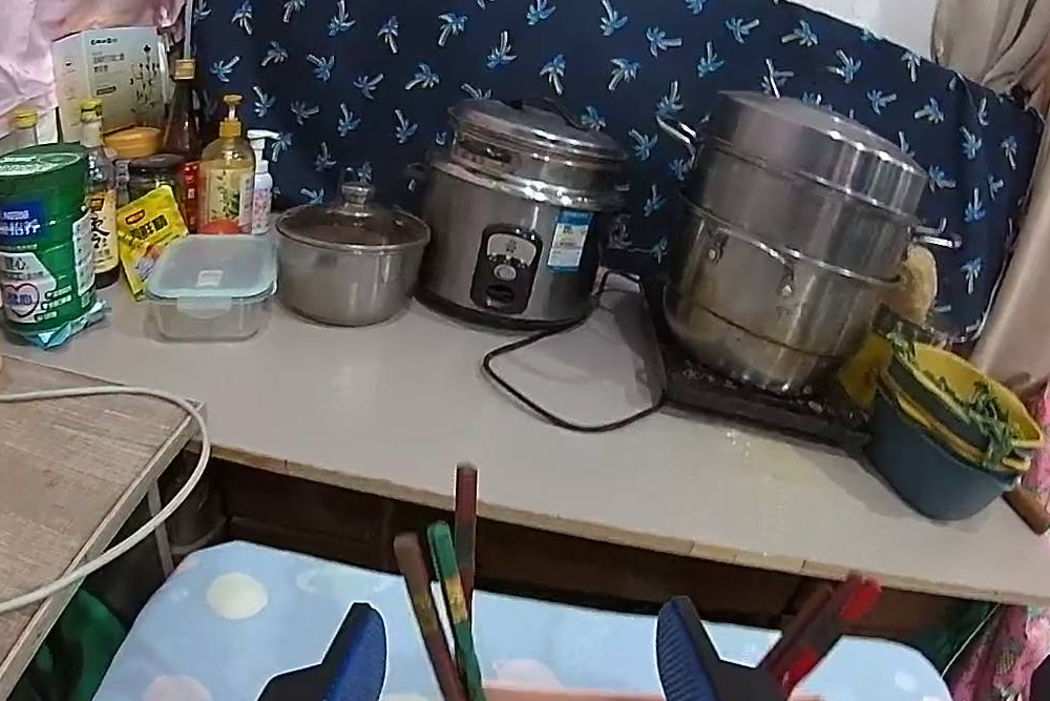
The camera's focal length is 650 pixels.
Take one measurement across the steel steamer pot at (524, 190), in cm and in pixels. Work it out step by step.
Physical size ≈ 22.8 cm
Edge pixels: (421, 207), (607, 223)
Size in the image = √((607 - 421)² + (223 - 207)²) = 187 px
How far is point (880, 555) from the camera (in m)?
0.58
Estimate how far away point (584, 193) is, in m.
0.72
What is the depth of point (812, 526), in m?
0.60
